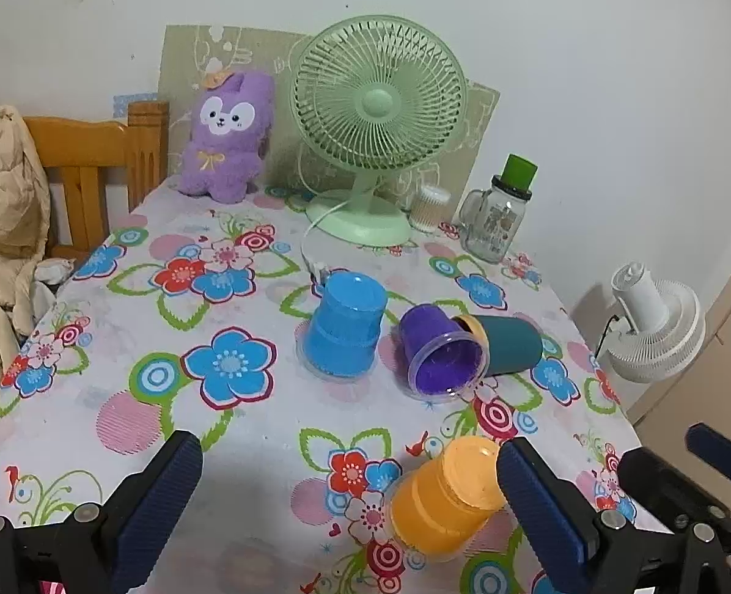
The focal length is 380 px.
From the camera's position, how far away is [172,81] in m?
0.52

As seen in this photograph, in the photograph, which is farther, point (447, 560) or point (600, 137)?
point (600, 137)

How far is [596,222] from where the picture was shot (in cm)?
75.3

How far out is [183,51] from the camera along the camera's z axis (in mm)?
486

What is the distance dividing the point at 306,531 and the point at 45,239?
0.77 m

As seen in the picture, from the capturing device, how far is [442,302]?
0.48 metres

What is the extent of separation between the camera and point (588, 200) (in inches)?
28.36

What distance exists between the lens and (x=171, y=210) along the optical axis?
0.50m

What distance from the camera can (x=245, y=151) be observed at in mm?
532

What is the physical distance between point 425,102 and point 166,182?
17.95 inches

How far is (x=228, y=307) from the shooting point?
372 mm

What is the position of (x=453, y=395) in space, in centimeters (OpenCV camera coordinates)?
(8.8, 9.5, 35.5)

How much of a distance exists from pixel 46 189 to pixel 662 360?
1329mm

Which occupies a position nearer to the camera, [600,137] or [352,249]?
[352,249]

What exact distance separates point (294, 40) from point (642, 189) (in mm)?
819

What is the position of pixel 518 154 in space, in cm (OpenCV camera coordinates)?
(30.0, -28.2, 65.7)

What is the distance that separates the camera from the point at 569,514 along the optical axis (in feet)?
0.22

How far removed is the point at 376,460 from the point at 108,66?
0.75 metres

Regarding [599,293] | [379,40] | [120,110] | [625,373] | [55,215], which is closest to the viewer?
[379,40]

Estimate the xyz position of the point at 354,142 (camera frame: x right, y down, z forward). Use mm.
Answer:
(-11, -189, 433)

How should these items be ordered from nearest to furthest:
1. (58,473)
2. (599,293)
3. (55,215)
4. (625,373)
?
(58,473), (55,215), (625,373), (599,293)

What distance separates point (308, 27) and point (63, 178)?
0.54m

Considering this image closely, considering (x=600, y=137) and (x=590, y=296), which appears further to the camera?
(x=590, y=296)
